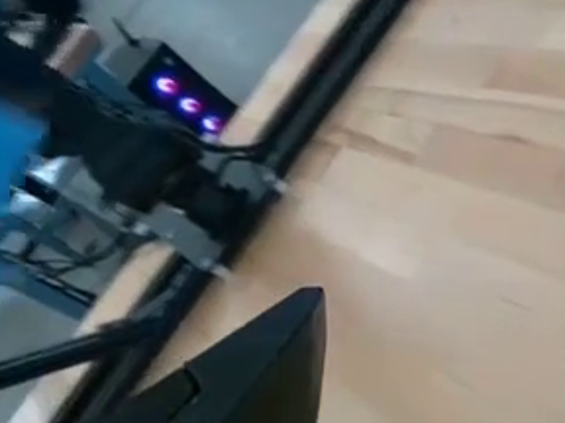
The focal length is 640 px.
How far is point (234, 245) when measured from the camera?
67.8 centimetres

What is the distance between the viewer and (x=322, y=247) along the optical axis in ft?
1.919

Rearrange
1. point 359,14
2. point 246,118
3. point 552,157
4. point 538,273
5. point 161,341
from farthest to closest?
point 246,118, point 359,14, point 161,341, point 552,157, point 538,273

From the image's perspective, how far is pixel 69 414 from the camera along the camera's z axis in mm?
700

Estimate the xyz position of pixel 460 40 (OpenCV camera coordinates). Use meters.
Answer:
(0.176, -0.171, 0.611)

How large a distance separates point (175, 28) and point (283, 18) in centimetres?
119.0

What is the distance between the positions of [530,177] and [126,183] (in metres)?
0.371

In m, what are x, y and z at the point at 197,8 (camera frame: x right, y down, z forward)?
(-0.498, -1.239, 4.028)

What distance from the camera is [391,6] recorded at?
2.324 ft

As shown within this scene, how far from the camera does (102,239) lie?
2845mm

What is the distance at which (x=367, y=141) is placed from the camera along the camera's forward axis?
0.626 m

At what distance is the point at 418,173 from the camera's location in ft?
1.796

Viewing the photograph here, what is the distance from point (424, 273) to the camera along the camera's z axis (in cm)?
48.0

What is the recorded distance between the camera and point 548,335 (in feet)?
1.239

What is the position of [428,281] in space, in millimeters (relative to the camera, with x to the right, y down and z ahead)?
(111, 53, 472)

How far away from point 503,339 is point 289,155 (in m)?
0.356

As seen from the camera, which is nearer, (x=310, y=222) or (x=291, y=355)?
(x=291, y=355)

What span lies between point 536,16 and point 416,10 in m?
0.175

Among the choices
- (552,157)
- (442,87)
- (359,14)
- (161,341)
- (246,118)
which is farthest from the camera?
(246,118)

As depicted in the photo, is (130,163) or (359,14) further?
(359,14)

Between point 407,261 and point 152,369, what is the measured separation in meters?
0.309

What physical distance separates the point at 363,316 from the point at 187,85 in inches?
87.65
